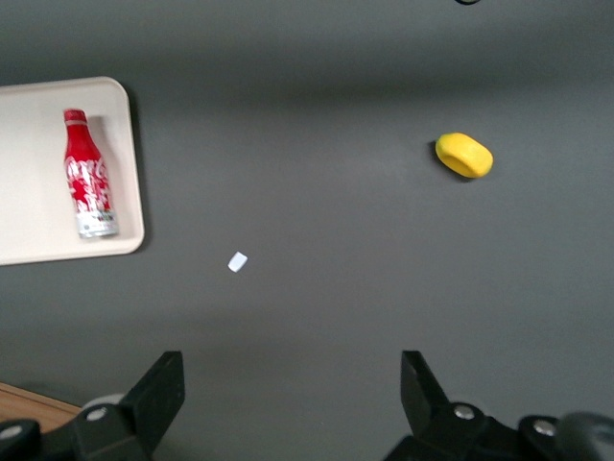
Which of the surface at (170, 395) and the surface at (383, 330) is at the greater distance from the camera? The surface at (383, 330).
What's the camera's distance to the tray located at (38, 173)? 22.6 inches.
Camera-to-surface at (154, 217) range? 22.7 inches.
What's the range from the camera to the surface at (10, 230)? 22.7 inches.
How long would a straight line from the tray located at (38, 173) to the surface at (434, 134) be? 24.4 inches.
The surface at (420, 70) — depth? 22.3 inches.
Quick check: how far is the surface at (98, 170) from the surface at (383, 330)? 19.5 inches.
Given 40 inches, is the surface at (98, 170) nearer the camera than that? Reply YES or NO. YES.
